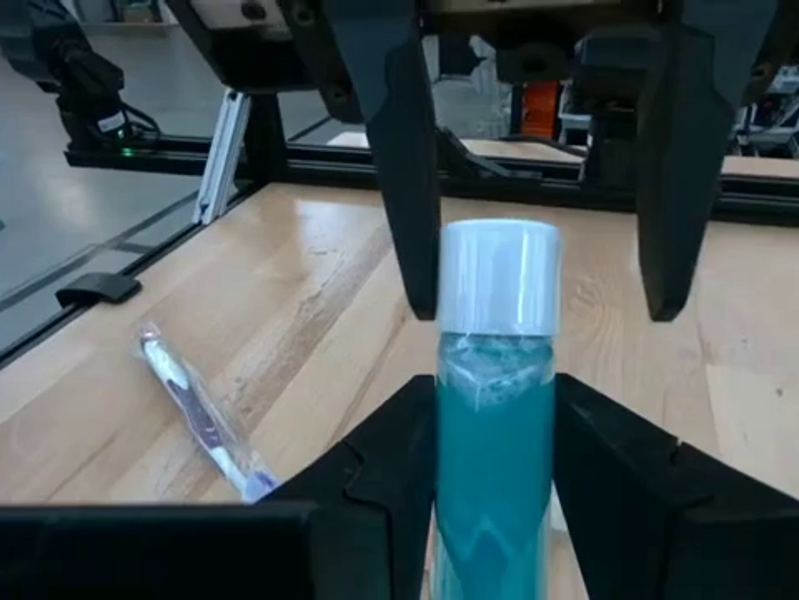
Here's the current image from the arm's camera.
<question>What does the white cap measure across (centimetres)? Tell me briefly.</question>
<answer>Somewhere near 2.1 cm.</answer>
